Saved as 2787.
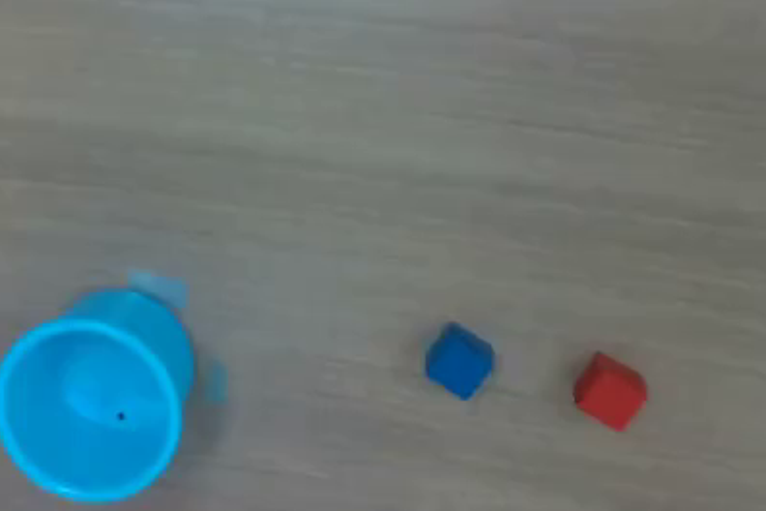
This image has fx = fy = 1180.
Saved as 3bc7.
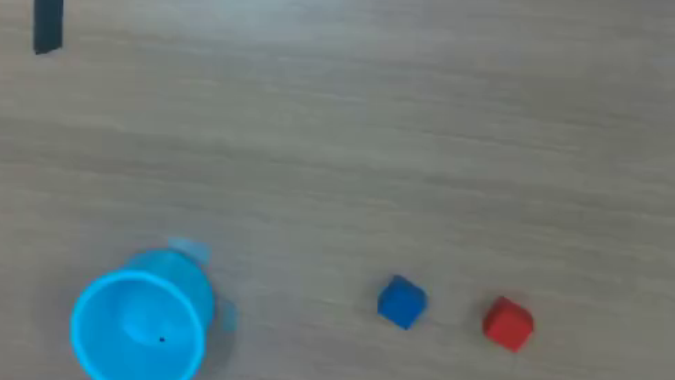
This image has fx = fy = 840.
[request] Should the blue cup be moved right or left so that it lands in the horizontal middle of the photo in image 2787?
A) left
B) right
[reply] B
